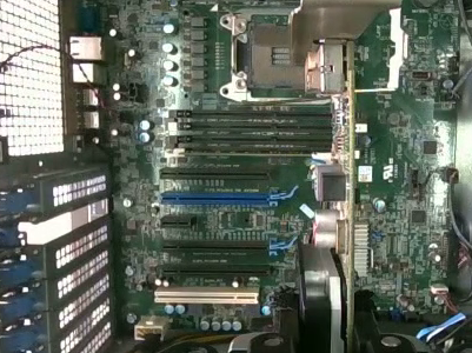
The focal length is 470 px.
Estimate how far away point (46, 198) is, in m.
0.28
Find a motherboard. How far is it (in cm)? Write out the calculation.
Position in the image: (228, 179)
Edge pixels: (107, 139), (453, 130)
Apparent span = √((453 − 107)² + (139 − 130)²) = 346 px
Real span ≈ 28.6 cm
Depth = focal length × real span ÷ apparent span = 470 × 28.6 ÷ 346 = 38.8 cm
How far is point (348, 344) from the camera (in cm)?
12.7
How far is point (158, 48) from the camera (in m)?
0.37
